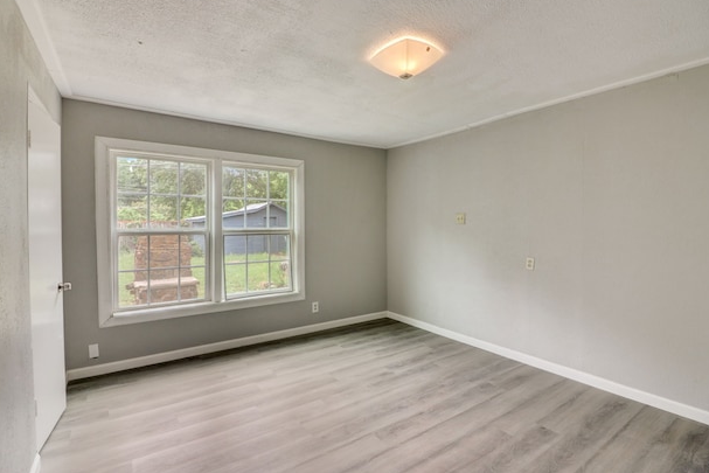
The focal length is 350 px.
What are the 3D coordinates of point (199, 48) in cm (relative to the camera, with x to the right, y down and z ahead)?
(-95, -115, 208)

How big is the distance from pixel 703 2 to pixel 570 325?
2.33 meters

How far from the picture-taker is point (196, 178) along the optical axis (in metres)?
3.49

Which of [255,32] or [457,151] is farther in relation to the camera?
[457,151]

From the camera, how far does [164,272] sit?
334 cm

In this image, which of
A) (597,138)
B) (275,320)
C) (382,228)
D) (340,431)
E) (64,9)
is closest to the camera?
(64,9)

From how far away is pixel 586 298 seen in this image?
2.91 metres

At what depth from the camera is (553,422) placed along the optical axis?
2.37 m

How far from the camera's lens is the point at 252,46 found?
2.05 meters

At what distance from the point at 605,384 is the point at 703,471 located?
917 millimetres

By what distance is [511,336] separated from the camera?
3466mm

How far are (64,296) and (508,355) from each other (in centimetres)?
405

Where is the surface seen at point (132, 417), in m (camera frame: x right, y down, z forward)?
(-1.53, 1.24, 2.38)

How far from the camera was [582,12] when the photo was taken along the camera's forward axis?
1.74m

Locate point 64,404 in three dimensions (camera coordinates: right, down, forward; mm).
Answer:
(-2068, 1199, 2464)

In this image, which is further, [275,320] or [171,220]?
[275,320]

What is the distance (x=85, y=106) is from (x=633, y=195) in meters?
4.47

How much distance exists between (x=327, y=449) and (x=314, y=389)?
2.47 feet

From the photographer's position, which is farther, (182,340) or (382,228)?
(382,228)

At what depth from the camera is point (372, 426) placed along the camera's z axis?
2300mm

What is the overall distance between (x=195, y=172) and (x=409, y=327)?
10.2 ft

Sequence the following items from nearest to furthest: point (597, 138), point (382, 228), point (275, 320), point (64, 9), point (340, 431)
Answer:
point (64, 9) → point (340, 431) → point (597, 138) → point (275, 320) → point (382, 228)

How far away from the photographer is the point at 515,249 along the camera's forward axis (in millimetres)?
3409
